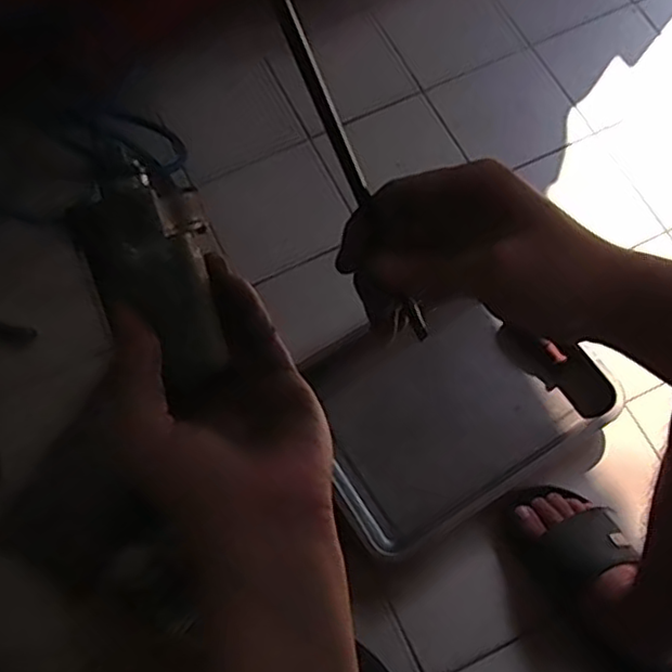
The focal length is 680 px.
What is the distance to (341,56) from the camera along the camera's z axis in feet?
3.801

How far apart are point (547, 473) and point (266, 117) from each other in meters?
0.706

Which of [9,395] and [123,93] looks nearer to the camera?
[9,395]

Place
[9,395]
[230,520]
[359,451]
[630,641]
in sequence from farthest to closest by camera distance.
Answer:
1. [9,395]
2. [359,451]
3. [630,641]
4. [230,520]

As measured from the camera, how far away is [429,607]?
789mm

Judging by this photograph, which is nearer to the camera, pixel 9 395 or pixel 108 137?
pixel 9 395

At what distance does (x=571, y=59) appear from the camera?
1.113m

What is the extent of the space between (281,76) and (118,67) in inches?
10.42

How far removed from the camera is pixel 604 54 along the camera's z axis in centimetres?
110.6

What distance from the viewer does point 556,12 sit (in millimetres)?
1155

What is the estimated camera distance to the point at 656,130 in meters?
1.034

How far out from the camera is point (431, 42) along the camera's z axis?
3.754ft

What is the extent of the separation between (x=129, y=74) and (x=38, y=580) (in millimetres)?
773

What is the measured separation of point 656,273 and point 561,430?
581mm

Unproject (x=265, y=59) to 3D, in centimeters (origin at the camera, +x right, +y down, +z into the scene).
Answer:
(-10.6, -43.1, 114.5)

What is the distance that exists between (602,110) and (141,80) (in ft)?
2.350

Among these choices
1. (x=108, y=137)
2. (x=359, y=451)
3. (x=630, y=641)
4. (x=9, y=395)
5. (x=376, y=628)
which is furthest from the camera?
(x=108, y=137)

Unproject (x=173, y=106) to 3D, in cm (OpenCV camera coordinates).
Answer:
(-24.9, -35.2, 114.0)

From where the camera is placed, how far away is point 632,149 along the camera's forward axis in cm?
102.6

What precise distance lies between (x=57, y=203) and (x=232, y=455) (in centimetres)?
99.7

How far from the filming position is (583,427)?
85.4 cm

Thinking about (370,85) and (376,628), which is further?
(370,85)

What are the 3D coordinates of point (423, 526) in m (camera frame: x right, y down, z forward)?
(0.113, 0.244, 0.831)
